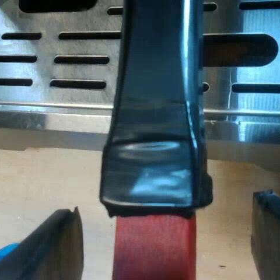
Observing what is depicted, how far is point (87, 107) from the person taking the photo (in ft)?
0.69

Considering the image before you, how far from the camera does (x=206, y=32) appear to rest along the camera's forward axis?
20.0 cm

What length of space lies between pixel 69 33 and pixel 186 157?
0.17 meters

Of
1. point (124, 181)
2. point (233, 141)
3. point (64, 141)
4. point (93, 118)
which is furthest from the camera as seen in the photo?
point (64, 141)

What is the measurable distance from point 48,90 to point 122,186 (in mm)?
150

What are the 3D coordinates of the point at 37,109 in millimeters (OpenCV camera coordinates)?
(-62, -18, 221)

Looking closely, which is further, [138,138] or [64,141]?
[64,141]

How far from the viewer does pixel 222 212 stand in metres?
0.23

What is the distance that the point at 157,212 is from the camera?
8.4 cm

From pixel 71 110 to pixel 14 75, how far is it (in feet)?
0.15

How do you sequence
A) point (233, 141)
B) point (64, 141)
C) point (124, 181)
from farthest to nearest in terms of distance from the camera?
point (64, 141), point (233, 141), point (124, 181)

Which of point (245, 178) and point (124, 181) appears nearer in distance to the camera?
point (124, 181)

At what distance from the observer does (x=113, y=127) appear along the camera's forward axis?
92mm

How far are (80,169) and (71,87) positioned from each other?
0.235ft

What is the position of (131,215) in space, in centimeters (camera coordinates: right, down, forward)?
(-0.2, 1.8, 8.6)

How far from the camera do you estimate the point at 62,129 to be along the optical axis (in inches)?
8.58

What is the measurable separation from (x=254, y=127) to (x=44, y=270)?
0.424 ft

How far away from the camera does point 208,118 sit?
0.618ft

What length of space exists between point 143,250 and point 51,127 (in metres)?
0.15

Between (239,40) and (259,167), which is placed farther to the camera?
(259,167)

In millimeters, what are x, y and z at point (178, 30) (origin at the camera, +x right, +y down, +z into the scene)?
(10, -28, 92)

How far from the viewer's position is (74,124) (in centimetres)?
21.5

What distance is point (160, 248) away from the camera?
0.277ft
